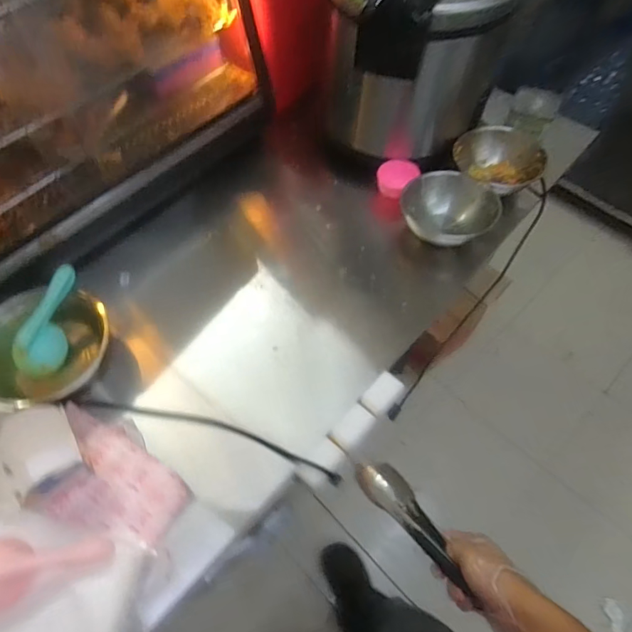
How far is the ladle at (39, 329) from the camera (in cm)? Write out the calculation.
Edges: (58, 268), (47, 375)
Real size ≈ 19.7 cm
Size in pixels = √((58 − 47)² + (375 − 268)²) = 108 px
Focal length ≈ 430 px
Depth = focal length × real size ÷ size in pixels = 430 × 19.7 ÷ 108 = 78.4 cm
